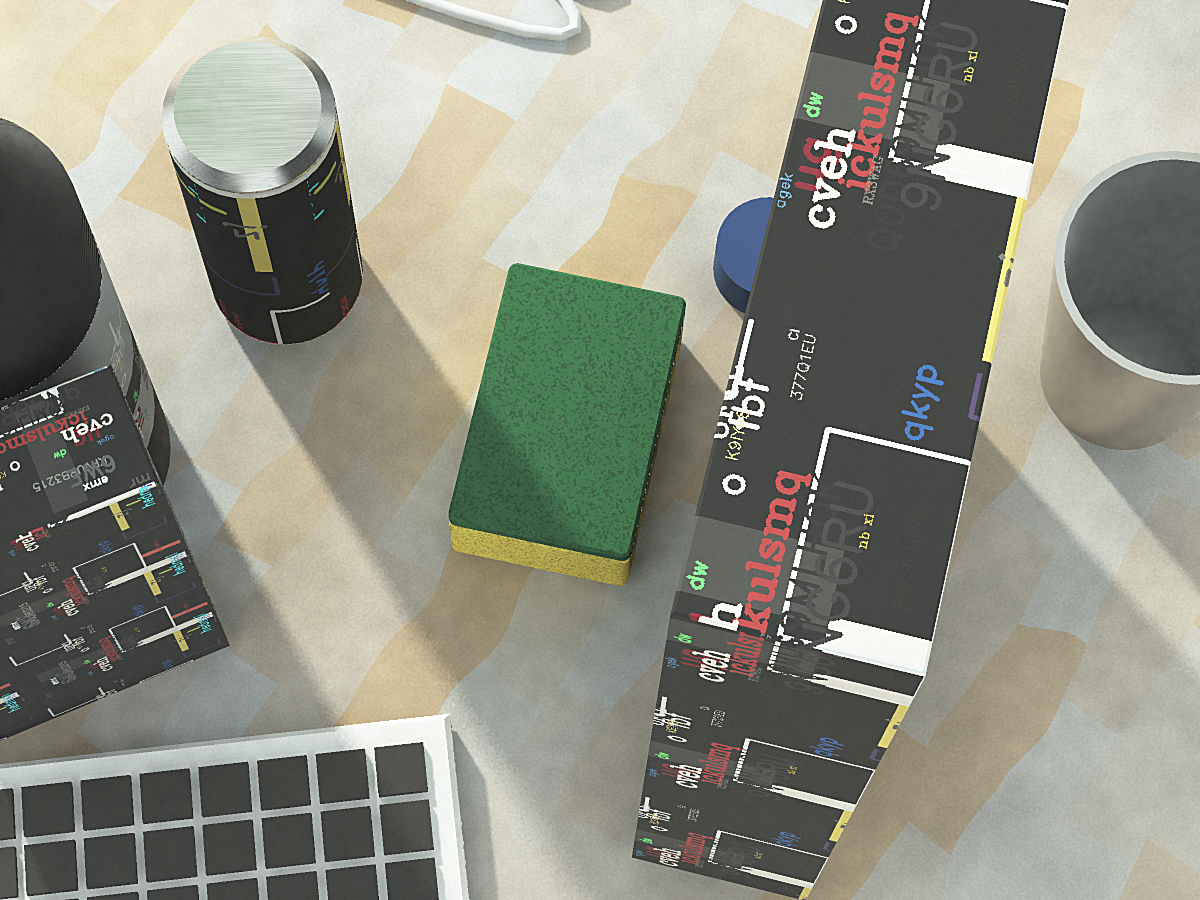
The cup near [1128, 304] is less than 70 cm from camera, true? No
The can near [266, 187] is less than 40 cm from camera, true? No
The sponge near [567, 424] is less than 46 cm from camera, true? No
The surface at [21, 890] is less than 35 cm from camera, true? No
